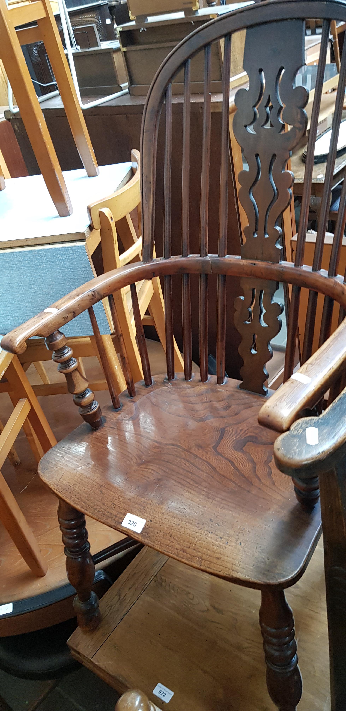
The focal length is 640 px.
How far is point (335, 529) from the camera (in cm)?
91.1
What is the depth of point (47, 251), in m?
1.443
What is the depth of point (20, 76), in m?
1.343
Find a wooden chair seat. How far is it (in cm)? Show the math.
Pixel: (184, 467)
Opposite edges: (80, 427), (315, 542)
Apparent size = sqrt((315 - 80)^2 + (542 - 427)^2) = 262 px
Actual size: about 46.7 cm
Distance from the camera = focal length * actual size / apparent size = 640 * 46.7 / 262 = 114.1 cm
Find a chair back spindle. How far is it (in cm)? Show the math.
Pixel: (306, 205)
Opposite edges: (283, 381), (326, 20)
Apparent size = sqrt((326 - 283)^2 + (381 - 20)^2) = 364 px
Actual size: about 66.6 cm
Distance from the camera = focal length * actual size / apparent size = 640 * 66.6 / 364 = 117.1 cm
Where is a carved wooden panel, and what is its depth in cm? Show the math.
Pixel: (267, 176)
Opposite edges: (253, 389), (275, 23)
Apparent size = sqrt((275 - 253)^2 + (389 - 23)^2) = 367 px
Actual size: about 67.2 cm
Distance from the camera = focal length * actual size / apparent size = 640 * 67.2 / 367 = 117.2 cm
